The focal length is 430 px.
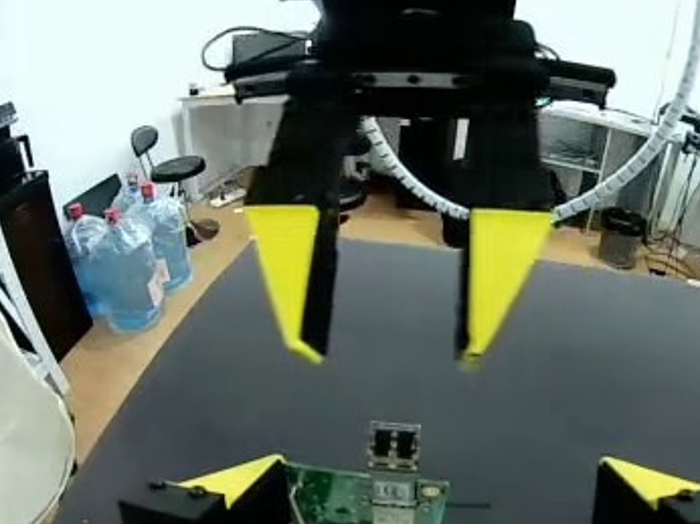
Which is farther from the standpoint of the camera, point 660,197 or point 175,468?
point 660,197

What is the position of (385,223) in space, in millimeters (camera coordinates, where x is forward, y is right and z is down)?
(2422, 198, -219)

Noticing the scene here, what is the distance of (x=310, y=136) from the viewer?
13.9 centimetres

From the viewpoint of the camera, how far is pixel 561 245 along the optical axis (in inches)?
85.56

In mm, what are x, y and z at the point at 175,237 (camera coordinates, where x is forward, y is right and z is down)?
(1799, -791, -122)

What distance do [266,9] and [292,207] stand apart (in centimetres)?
329.5

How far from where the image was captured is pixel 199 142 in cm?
277.3

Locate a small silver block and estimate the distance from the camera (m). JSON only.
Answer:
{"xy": [395, 448], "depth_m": 0.128}

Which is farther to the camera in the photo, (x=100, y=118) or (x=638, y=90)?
(x=638, y=90)

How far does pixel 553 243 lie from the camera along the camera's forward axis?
2192mm

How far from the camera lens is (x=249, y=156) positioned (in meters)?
3.33

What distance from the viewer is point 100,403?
1.31m

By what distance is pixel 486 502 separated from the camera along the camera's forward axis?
0.832ft

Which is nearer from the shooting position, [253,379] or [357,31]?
[357,31]

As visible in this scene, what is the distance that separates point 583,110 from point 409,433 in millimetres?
2494

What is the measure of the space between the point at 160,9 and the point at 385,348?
8.649 ft

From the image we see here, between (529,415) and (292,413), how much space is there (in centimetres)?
20.2

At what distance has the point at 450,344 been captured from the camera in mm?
405
